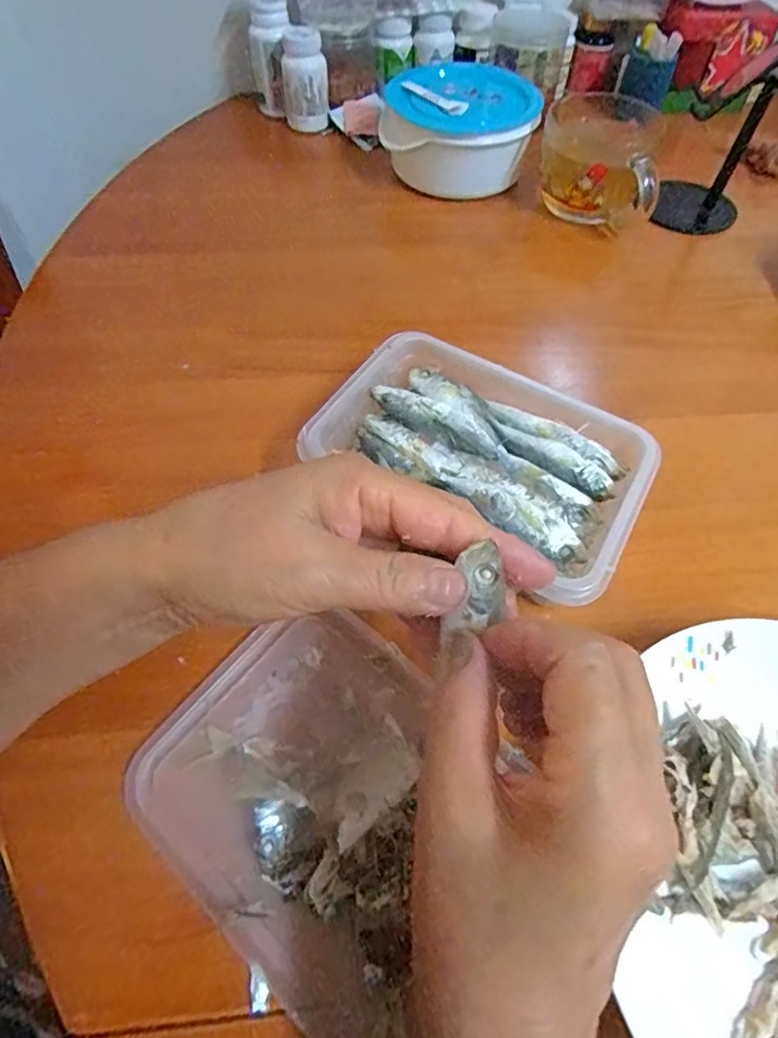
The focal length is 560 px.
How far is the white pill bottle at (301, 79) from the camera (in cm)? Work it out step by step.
Edge pixels: (300, 26), (309, 134)
Actual span ~ 12.5 cm
Span in pixels = sqrt((309 - 300)**2 + (134 - 26)**2) = 108 px
Distance = focal length * actual span / span in pixels = 560 * 12.5 / 108 = 64.8 cm
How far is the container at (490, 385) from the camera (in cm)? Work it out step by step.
Edge pixels: (328, 398), (631, 532)
Actual span ~ 20.3 cm
Span in pixels = sqrt((631 - 328)**2 + (532 - 398)**2) = 331 px
Distance = focal length * actual span / span in pixels = 560 * 20.3 / 331 = 34.3 cm
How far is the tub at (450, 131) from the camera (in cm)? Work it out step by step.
Edge pixels: (378, 126), (539, 126)
Actual span ~ 16.8 cm
Span in pixels = 539 - 378 = 161 px
Distance = focal length * actual span / span in pixels = 560 * 16.8 / 161 = 58.4 cm
